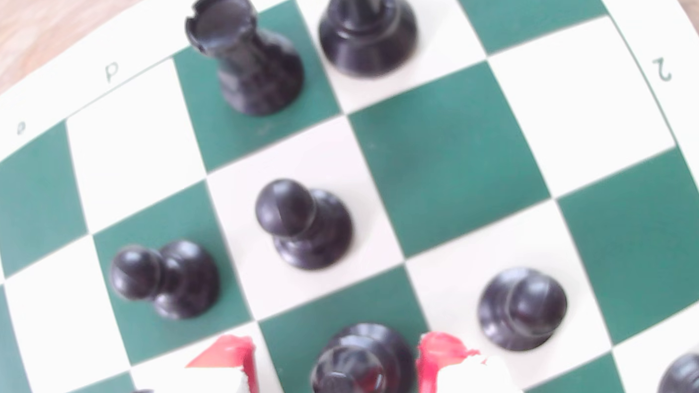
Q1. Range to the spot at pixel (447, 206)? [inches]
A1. 5.4 in

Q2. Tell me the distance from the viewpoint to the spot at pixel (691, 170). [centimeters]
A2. 12.8 cm

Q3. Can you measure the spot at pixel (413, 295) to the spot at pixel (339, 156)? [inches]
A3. 1.4 in

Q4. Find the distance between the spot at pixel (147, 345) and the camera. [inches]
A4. 5.6 in

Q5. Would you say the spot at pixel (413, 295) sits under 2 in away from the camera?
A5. no

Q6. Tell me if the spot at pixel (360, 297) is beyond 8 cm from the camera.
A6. yes

